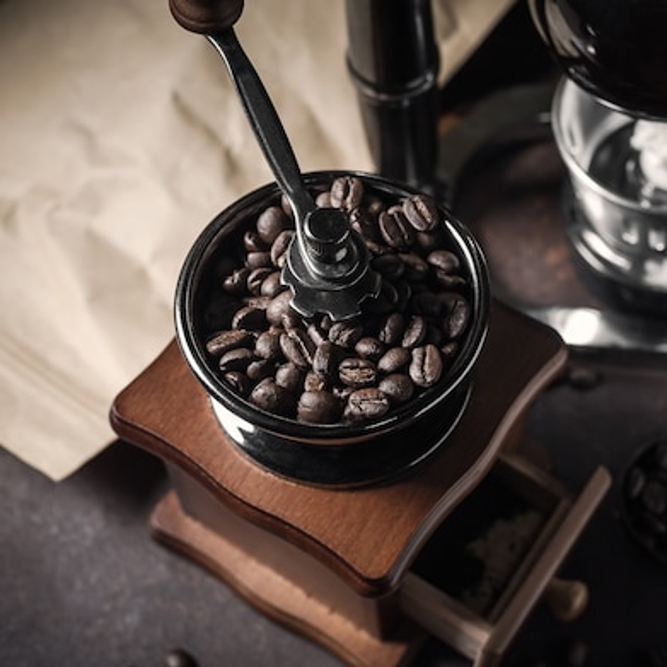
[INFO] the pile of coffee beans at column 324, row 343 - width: 8cm
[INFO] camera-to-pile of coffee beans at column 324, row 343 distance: 65cm
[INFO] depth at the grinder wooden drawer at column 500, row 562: 74cm
